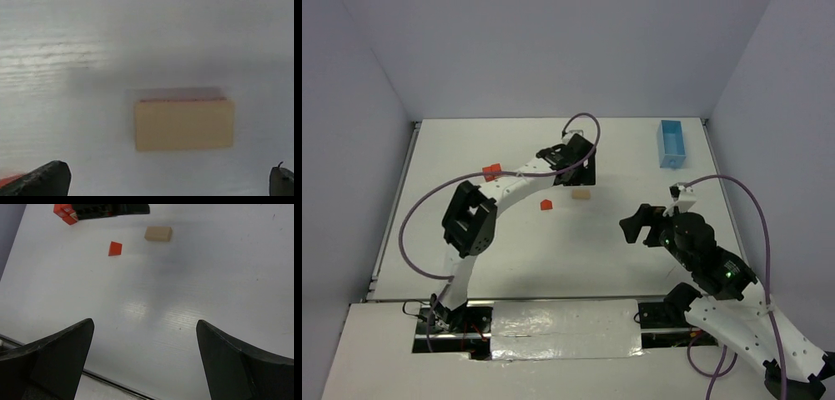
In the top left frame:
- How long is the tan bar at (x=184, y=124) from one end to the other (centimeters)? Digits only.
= 5.9
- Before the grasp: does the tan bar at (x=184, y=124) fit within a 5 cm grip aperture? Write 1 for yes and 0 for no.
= 1
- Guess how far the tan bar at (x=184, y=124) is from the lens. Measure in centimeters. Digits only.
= 22.2
